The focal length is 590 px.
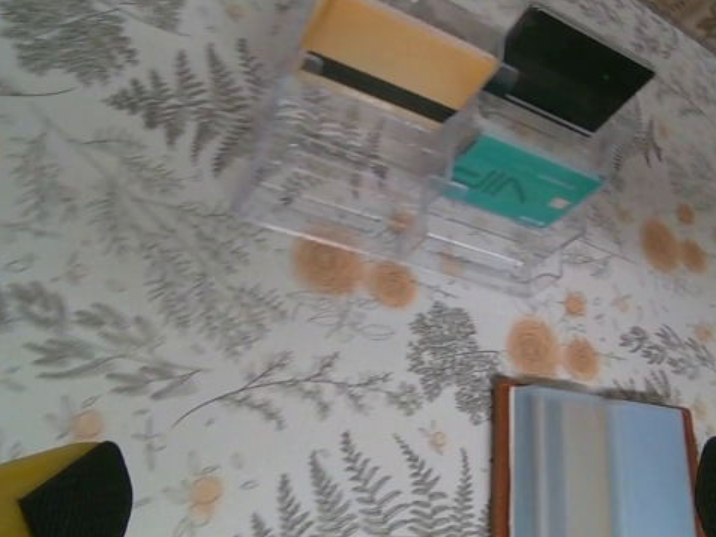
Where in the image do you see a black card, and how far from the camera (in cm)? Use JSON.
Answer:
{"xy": [575, 69], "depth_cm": 30.8}

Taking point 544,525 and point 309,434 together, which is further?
point 544,525

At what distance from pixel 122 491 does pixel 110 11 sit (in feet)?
0.959

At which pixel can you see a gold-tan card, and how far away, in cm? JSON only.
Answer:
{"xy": [395, 50], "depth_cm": 27.8}

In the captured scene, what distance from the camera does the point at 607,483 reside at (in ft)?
1.140

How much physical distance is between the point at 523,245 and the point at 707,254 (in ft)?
0.689

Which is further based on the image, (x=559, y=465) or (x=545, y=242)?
(x=545, y=242)

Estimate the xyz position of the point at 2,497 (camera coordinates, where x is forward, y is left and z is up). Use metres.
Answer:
(0.076, 0.044, -0.028)

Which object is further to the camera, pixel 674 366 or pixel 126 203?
pixel 674 366

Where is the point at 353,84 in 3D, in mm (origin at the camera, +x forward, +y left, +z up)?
(297, 2, 94)

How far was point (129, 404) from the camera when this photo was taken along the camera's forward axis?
0.265 meters

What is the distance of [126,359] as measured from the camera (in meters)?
0.269

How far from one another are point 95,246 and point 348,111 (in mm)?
167

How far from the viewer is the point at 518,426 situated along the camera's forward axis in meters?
0.337

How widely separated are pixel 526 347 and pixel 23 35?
12.80 inches

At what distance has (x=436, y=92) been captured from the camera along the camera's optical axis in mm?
300

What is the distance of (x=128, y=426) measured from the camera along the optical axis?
10.31 inches

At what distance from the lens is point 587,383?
0.381m

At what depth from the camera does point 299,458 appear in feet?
0.947
